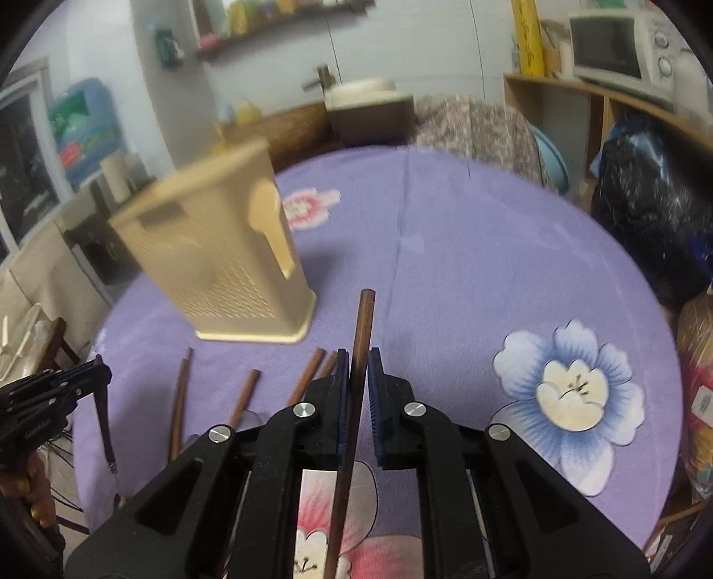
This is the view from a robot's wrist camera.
is the spot at (453,200) nearer to camera compared to the spot at (272,217)
Return a boolean.
Answer:
false
Tell me how far into the scene the spot at (209,397) sits, measured from the camera. Tell me briefly.
Answer:
The spot at (209,397) sits about 0.203 metres away.
Check: the spot at (154,142) nearer than 0.5 metres to camera? Return a boolean.
Answer:
false
Compare the depth of the spot at (150,311) and the spot at (157,239). Which is farther? Tell me briefly.
Answer:
The farther one is the spot at (150,311).
Please report the distance between the lens and the spot at (410,106). Tell me briefly.
Answer:
About 0.598 metres from the camera.
